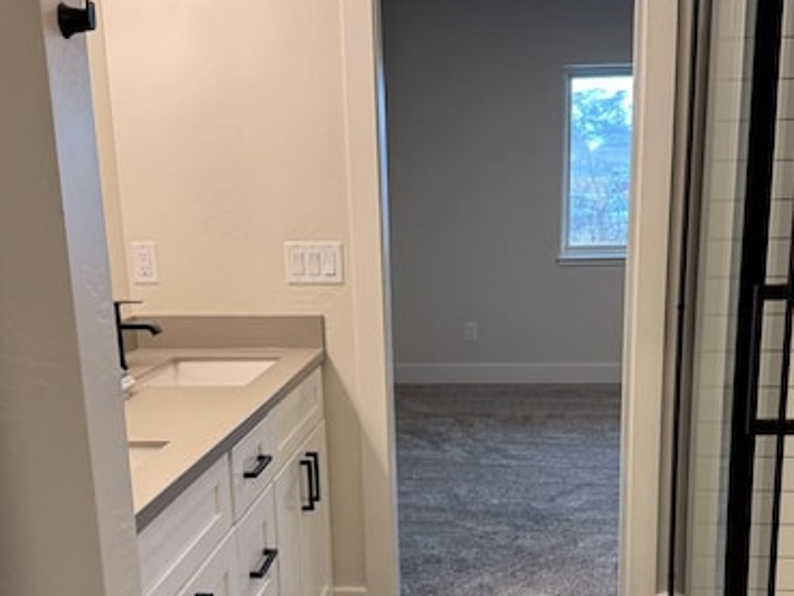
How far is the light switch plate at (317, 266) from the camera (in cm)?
258.6
